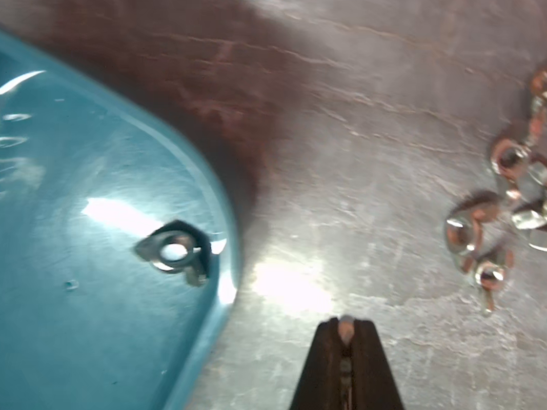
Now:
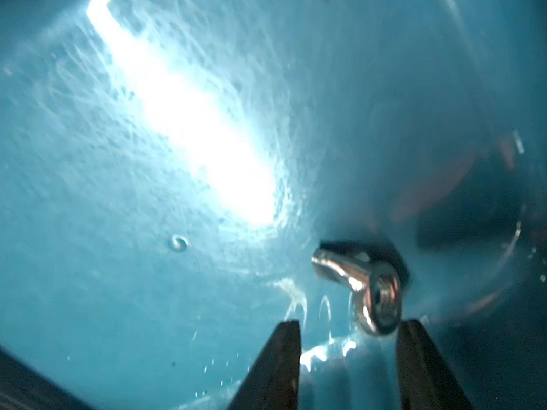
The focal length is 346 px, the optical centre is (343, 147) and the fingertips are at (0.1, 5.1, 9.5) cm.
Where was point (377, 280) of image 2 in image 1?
[160, 247]
